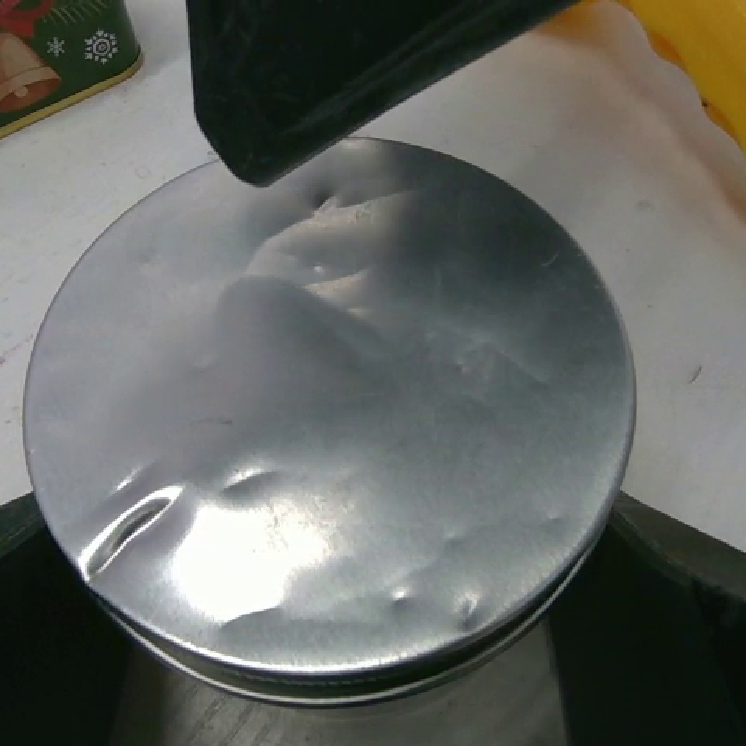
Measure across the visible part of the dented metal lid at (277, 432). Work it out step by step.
Physical size ≈ 7.8 cm
Endpoints: (31, 475), (633, 372)
Size in pixels = √((633 − 31)² + (475 − 372)²) = 611 px
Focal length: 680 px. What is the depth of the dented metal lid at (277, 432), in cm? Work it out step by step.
Distance from the camera = focal length × physical size / size in pixels = 680 × 7.8 / 611 = 8.7 cm
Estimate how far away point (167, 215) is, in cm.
10.1
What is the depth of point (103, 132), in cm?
20.7
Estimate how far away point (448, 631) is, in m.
0.072
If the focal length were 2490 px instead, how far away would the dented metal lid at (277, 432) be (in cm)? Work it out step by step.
Distance from the camera = focal length × physical size / size in pixels = 2490 × 7.8 / 611 = 31.8 cm
